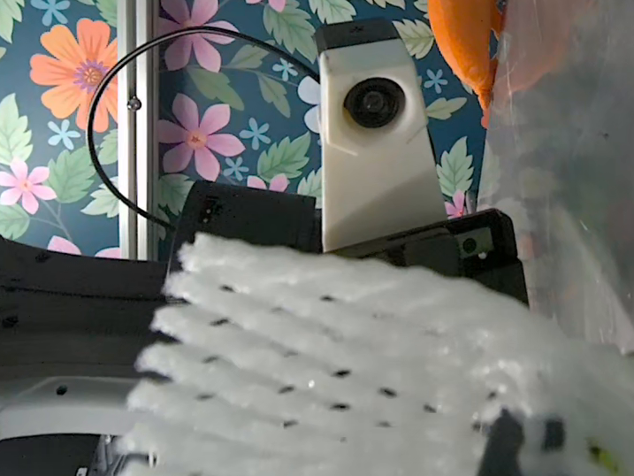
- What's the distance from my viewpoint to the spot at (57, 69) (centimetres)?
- ~76.9 centimetres
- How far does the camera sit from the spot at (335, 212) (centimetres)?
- ~24.4 centimetres
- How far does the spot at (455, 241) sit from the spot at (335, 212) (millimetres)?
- ~50 millimetres
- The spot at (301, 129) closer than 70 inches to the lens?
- Yep
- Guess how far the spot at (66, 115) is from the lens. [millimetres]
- ~793 millimetres
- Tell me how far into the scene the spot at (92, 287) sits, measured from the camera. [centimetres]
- ~38.0 centimetres
